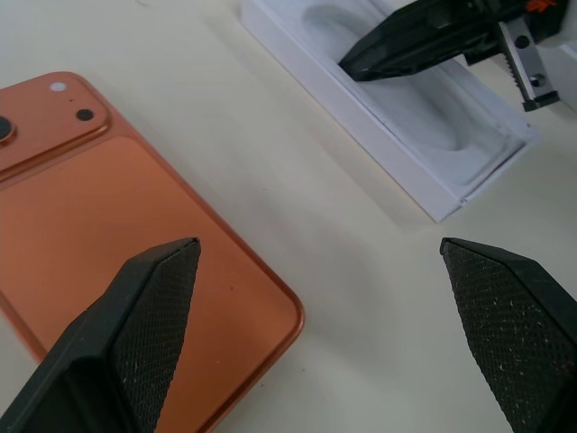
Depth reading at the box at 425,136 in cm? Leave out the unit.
21.4
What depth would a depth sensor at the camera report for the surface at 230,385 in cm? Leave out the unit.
11.7
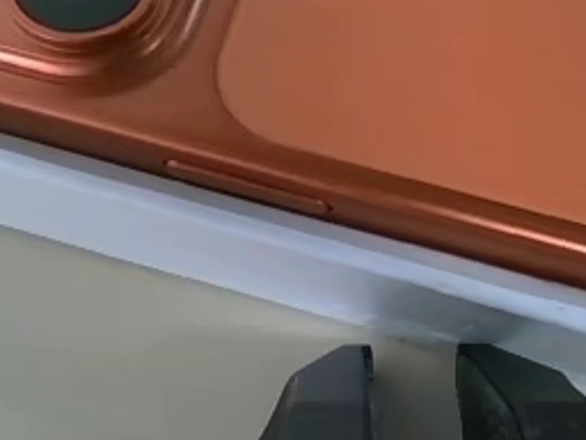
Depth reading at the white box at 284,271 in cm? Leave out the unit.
9.4
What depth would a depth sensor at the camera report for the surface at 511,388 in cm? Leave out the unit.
7.8
